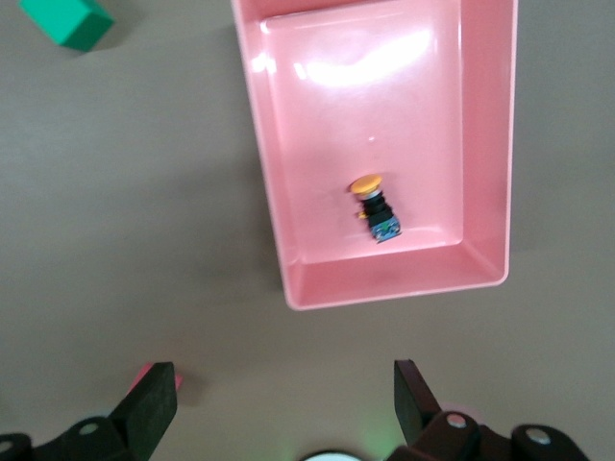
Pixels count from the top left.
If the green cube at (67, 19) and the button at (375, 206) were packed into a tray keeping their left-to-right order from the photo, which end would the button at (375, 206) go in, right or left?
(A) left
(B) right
(B) right
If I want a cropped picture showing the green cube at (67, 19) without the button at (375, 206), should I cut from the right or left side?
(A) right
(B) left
(A) right
